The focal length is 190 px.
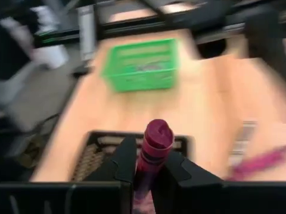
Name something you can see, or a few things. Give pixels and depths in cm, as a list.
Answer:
- black basket (96, 142): 30.0 cm

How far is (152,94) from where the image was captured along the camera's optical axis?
0.405 m

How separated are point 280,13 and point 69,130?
352 millimetres

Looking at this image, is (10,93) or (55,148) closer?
(55,148)

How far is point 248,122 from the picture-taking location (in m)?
0.325

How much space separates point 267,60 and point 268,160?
0.162 m

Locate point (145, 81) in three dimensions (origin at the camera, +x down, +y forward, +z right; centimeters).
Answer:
(-5.2, 39.3, 0.3)

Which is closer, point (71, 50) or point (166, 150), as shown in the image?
point (166, 150)

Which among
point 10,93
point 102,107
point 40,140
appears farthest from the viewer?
point 10,93

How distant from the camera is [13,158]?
29.0cm

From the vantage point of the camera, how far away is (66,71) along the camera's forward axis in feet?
6.516

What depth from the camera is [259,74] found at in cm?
39.3

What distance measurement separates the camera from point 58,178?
0.306 m

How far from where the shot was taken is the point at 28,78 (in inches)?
79.70

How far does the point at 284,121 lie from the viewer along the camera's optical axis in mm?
317

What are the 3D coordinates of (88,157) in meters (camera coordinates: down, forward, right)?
(0.076, 0.285, -0.083)

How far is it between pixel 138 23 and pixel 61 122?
0.395 m

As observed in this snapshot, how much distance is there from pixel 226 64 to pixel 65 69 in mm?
1911
